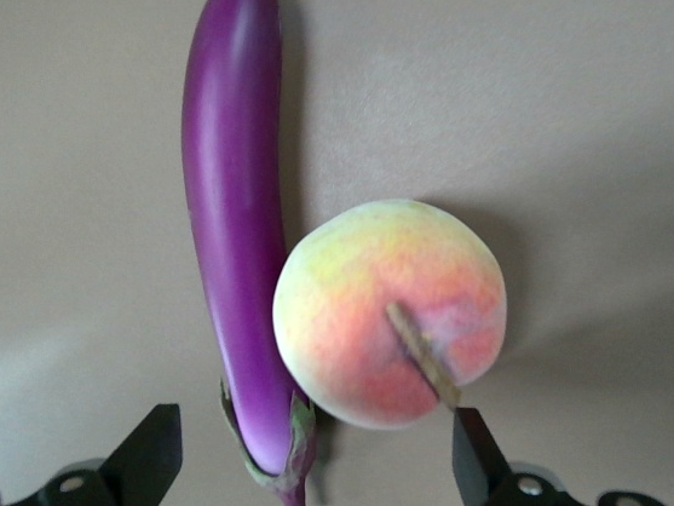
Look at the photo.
How far does the eggplant @ (235, 197) lie from the point of view of this shot? Measure in meters. A rough figure will do. -> 0.19 m
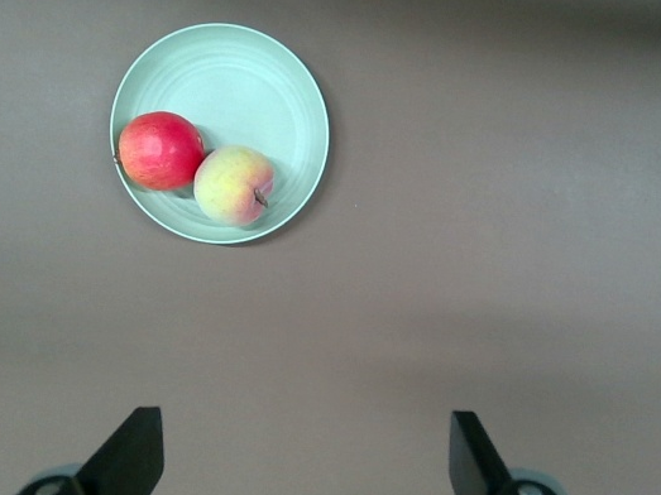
How far does the green plate @ (252, 77) lie from the point of view of this shot? Measure in meters. A rough figure will do. -> 0.52 m
